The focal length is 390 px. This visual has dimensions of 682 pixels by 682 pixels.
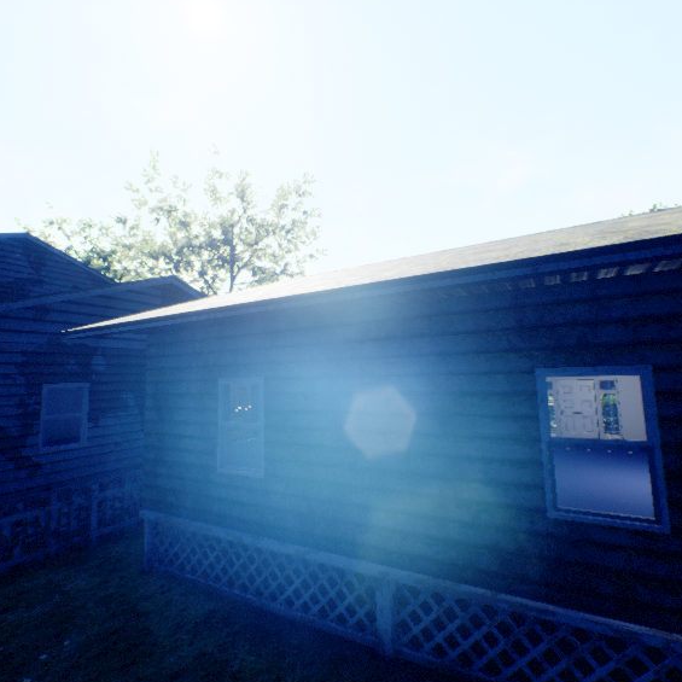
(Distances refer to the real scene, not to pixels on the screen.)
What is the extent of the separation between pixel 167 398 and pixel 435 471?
17.3 feet

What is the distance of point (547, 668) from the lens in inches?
165

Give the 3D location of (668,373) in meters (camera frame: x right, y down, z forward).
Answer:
(3.19, 0.32, 3.76)

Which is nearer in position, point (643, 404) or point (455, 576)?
point (643, 404)

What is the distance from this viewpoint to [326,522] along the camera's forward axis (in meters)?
5.56

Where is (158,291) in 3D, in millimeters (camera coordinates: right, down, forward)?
(-5629, -1532, 11918)

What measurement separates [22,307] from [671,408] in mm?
11278

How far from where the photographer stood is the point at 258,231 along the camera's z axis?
115 feet

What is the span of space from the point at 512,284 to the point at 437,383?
1.48m

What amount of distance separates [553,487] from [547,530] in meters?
0.46

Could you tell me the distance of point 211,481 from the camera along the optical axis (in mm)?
6749

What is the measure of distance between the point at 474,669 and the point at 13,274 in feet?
69.9

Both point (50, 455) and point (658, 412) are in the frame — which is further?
point (50, 455)

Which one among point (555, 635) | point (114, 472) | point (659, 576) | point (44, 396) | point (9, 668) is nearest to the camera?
point (659, 576)

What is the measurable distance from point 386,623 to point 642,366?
4.30 metres

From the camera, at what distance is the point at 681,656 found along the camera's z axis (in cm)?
366

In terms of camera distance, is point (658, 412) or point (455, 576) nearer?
point (658, 412)

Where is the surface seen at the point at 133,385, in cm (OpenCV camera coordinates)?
(-591, 127, 1104)

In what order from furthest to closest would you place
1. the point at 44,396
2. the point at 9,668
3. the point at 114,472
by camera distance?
1. the point at 114,472
2. the point at 44,396
3. the point at 9,668

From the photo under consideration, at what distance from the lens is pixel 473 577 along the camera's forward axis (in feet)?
14.9

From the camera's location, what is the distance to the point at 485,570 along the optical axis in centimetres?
447

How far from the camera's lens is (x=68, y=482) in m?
9.49

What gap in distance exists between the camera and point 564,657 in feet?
13.5
